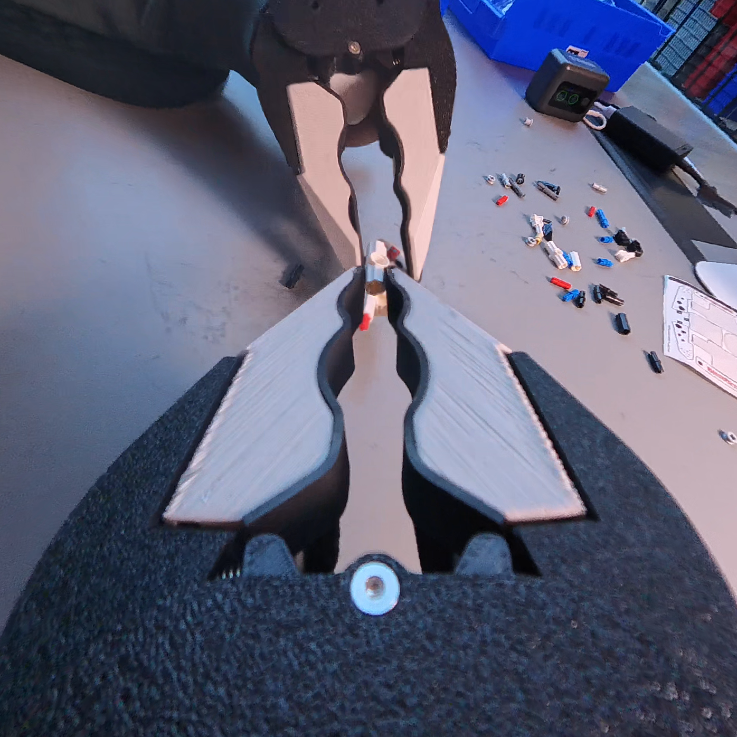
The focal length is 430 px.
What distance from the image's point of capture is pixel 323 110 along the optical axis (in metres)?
0.188

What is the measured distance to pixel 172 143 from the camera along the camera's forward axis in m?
0.259

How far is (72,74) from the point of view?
0.830 feet

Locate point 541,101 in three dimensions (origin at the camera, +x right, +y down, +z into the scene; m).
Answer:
(0.211, -0.326, 0.471)

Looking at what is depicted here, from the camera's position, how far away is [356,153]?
31.8 centimetres

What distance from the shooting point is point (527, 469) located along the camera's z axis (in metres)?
0.073

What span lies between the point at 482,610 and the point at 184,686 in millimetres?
33

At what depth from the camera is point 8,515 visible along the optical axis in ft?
0.491

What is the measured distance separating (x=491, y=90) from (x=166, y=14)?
1.256 feet

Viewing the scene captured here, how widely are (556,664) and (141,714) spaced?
0.043 metres

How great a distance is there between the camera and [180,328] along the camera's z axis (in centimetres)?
19.9

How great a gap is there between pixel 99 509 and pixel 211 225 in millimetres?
203

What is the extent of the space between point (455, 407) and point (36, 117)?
0.300 metres

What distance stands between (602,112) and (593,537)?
671 mm

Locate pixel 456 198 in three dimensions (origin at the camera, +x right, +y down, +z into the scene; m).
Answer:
(0.073, -0.141, 0.328)

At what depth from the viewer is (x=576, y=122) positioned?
1.654 feet

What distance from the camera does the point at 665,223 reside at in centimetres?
42.6

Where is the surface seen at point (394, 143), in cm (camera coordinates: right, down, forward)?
(1.4, -11.3, 19.7)
